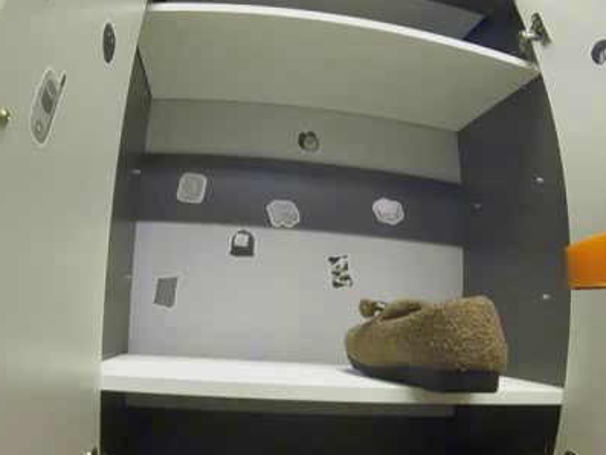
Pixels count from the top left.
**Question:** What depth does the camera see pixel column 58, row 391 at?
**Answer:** 27.6 centimeters

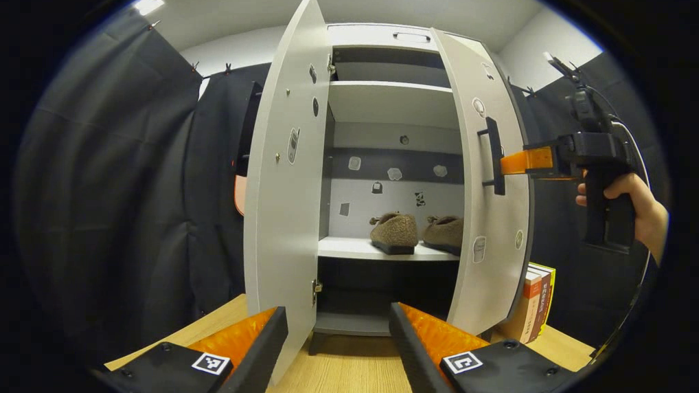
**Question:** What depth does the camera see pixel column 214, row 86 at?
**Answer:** 94.0 centimeters

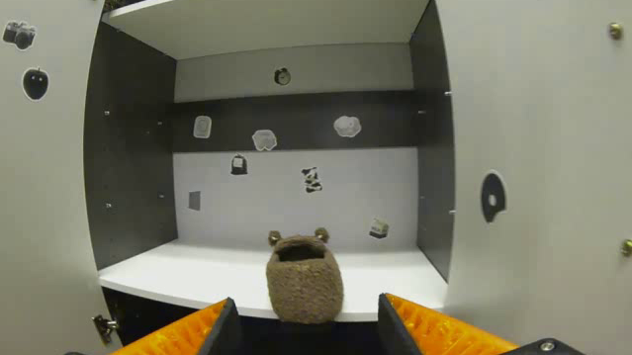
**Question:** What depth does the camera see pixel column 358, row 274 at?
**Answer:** 46.5 centimeters

